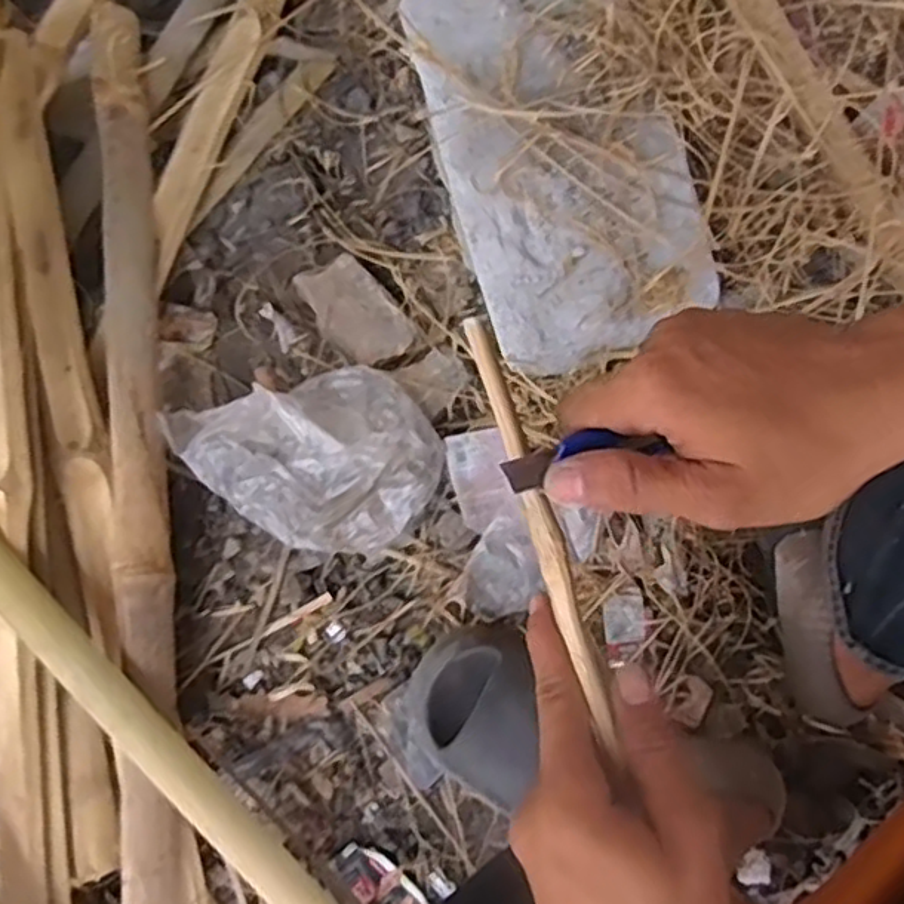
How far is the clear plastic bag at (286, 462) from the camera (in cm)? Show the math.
Edges: (168, 445), (445, 445)
True size ≈ 23.7 cm
Size in the image = 445 - 168 = 277 px
Focal length ≈ 830 px
Distance = focal length × true size / size in the image = 830 × 23.7 / 277 = 71.0 cm
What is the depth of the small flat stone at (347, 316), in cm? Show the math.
Edges: (316, 268), (392, 359)
True size ≈ 10.7 cm
Size in the image = √((392 - 316)² + (359 - 268)²) = 119 px
Distance = focal length × true size / size in the image = 830 × 10.7 / 119 = 74.6 cm
